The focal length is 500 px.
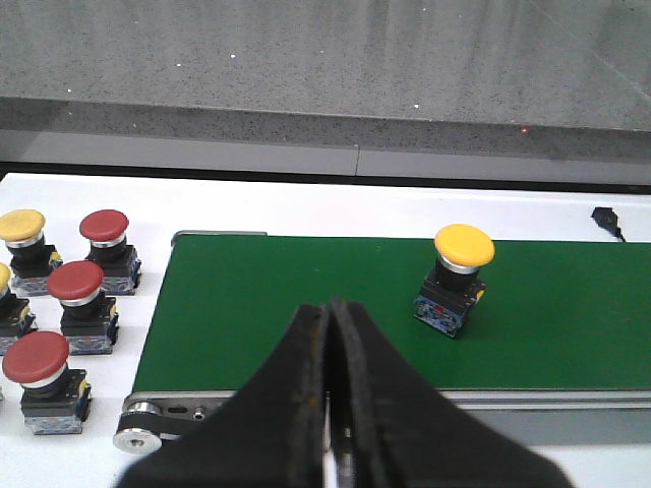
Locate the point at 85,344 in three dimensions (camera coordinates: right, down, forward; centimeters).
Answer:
(-19.1, 9.7, 39.8)

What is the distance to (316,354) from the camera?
0.091m

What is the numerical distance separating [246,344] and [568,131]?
17.72 inches

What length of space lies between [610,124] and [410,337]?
16.01 inches

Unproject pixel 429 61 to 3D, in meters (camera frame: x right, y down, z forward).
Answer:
(0.147, -0.227, 0.712)

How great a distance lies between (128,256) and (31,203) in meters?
0.188

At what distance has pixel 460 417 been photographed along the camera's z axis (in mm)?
69

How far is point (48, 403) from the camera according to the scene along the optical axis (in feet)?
1.094

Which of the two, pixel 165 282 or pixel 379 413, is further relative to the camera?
pixel 165 282

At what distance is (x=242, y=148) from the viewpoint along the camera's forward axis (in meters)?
0.589

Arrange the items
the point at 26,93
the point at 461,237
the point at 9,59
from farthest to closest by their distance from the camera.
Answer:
the point at 9,59 > the point at 26,93 > the point at 461,237

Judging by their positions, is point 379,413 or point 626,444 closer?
point 379,413

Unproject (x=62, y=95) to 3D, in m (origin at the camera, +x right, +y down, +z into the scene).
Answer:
(-0.285, -0.137, 0.544)

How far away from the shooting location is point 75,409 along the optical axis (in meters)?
0.342

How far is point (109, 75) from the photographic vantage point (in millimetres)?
591

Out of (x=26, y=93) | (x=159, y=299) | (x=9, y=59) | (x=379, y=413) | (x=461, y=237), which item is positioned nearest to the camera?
(x=379, y=413)

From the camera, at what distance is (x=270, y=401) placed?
0.073 meters

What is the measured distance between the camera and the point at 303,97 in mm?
586

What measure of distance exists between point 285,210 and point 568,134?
0.340 meters

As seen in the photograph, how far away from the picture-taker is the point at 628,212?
2.015 ft

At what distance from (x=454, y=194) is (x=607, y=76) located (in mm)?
307

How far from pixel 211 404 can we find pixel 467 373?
0.550 feet

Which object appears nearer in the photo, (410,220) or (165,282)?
(165,282)
